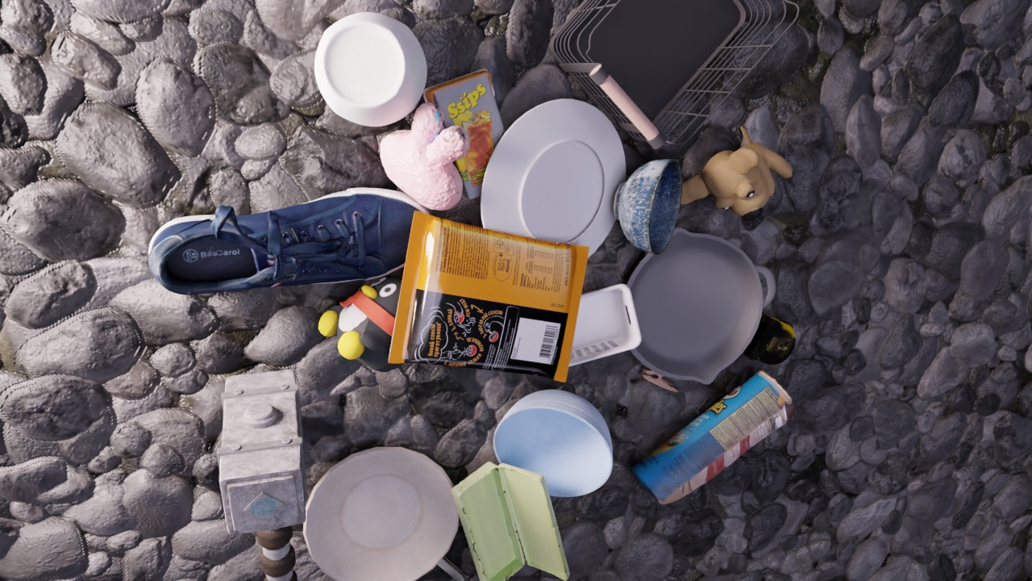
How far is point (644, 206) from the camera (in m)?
0.858
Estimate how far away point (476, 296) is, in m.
0.802
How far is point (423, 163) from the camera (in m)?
0.757
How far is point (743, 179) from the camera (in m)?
0.859
